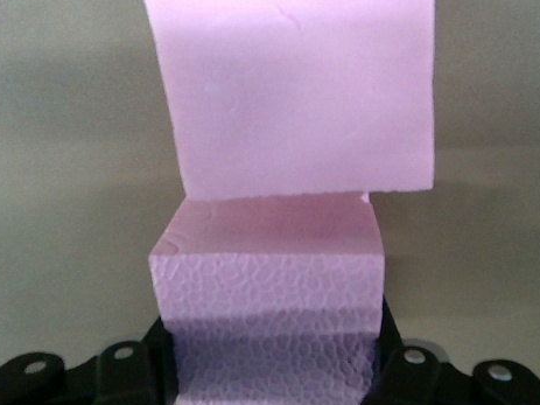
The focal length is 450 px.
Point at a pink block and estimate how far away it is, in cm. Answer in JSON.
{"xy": [290, 8], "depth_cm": 8.8}
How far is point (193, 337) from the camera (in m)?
0.12
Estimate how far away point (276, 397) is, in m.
0.13
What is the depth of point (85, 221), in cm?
18.2
